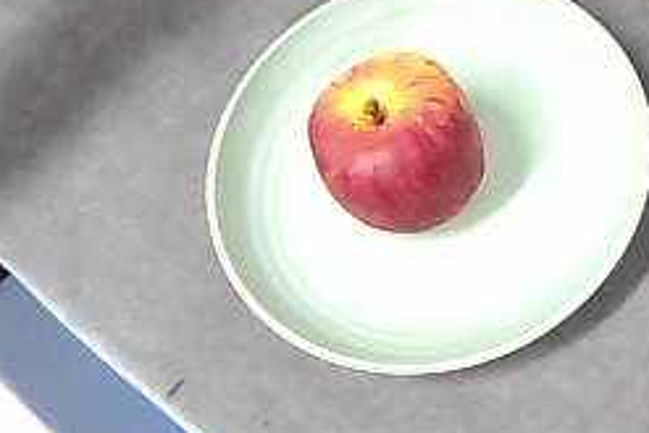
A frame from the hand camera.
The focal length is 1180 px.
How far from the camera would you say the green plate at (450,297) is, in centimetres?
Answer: 51.7
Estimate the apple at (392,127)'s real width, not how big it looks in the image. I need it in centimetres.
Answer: 6.7
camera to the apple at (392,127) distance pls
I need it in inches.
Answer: 18.8
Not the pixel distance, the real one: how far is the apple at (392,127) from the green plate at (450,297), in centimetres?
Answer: 8.3
